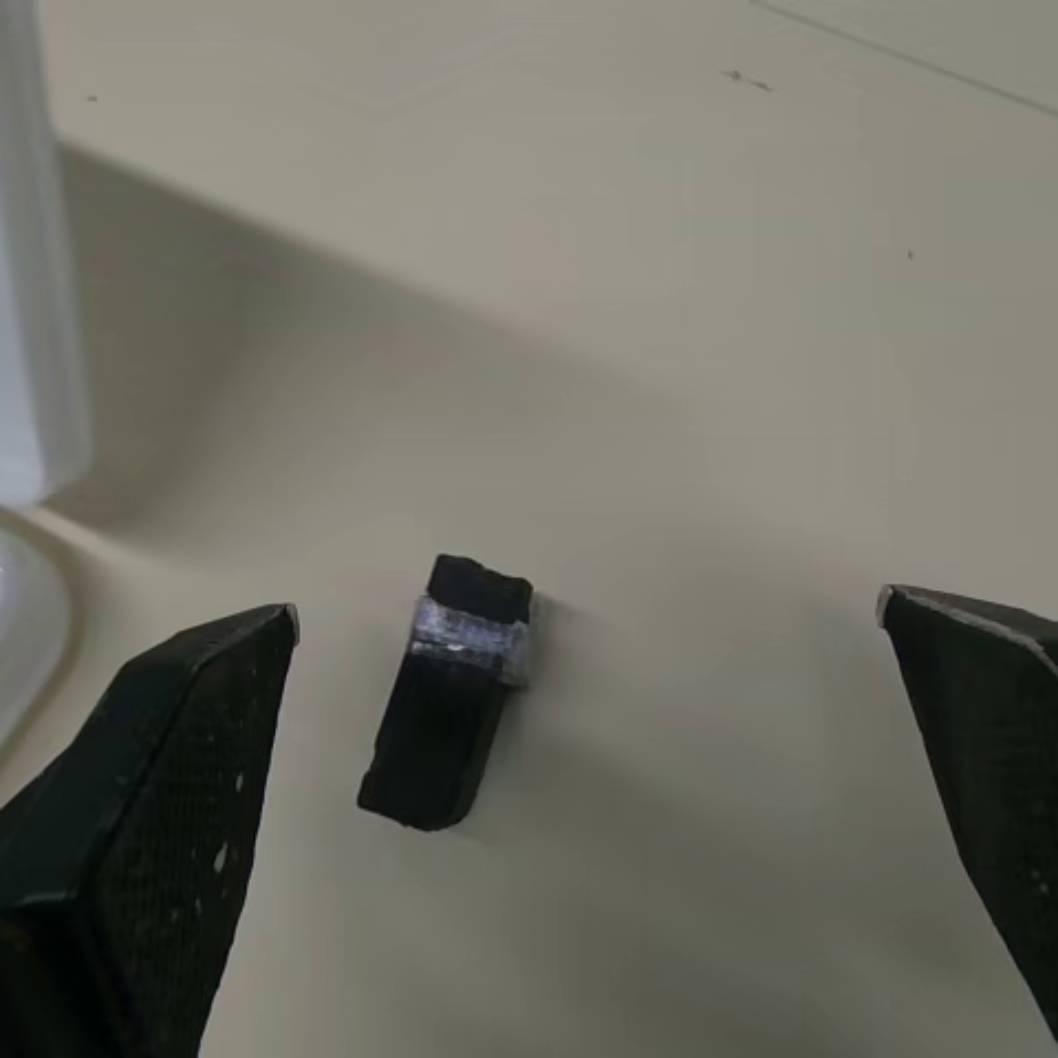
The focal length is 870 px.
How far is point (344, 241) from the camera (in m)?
0.173
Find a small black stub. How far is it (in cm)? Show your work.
Pixel: (446, 691)
Endpoints: (413, 828), (493, 571)
Size in pixels = sqrt((493 - 413)^2 + (828 - 571)^2) = 269 px
Actual size ≈ 3.9 cm
Depth = focal length * actual size / size in pixels = 870 * 3.9 / 269 = 12.6 cm
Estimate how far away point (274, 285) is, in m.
0.168
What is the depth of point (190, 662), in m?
0.076
